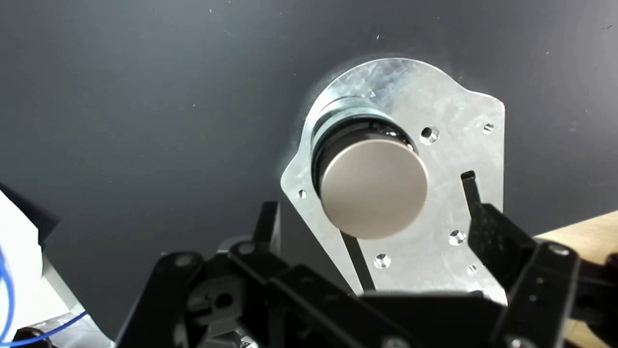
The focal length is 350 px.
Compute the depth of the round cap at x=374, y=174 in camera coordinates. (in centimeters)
The round cap at x=374, y=174 sits about 17.0 centimeters away.

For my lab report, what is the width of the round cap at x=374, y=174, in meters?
0.051 meters, roughly.

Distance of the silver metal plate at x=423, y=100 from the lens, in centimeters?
Roughly 27.7 centimeters.

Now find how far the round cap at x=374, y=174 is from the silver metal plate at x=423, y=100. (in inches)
approx 5.3 inches

